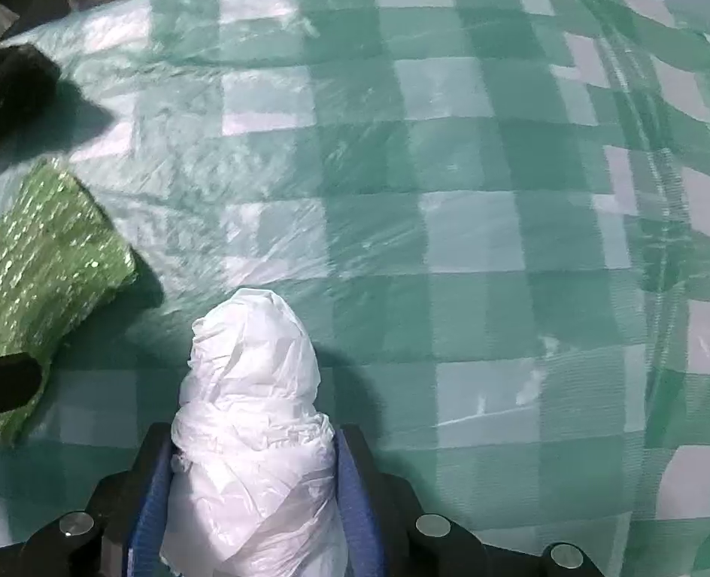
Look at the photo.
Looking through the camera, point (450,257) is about 0.16 meters away.
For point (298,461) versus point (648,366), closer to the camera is point (298,461).
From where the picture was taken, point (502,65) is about 0.17 meters away.
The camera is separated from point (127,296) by 0.16 meters.
